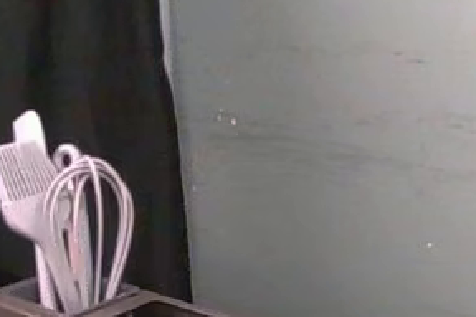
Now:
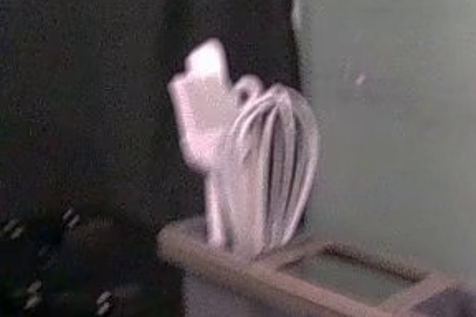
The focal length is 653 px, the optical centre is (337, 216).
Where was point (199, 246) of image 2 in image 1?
[26, 308]
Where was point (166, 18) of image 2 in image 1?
[30, 68]
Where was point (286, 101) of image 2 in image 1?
[94, 167]
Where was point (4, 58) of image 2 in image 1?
out of view
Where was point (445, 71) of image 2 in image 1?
[311, 112]
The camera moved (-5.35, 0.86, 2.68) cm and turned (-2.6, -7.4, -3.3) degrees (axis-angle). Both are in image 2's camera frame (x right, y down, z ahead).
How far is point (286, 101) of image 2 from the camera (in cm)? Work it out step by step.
In image 1: (94, 167)
Lens distortion: small
Without the rotation = (94, 167) rotated by (2.6, 7.4, 3.3) degrees = (189, 128)
Disparity in x = 189 - 286 = -97 px
Pixels from centre = 189 - 337 = -148 px
Depth = (focal length * move right - pixels from centre * move ahead) / disparity = (653 * (-5.35) - (-148) * 2.68) / (-97) = (-3493.55 - (-396.64)) / (-97) = -3096.91 / (-97) = 31.9 cm
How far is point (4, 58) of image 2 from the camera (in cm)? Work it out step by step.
In image 1: out of view, so can't triangulate
Depth by eye ≈ 77.8 cm
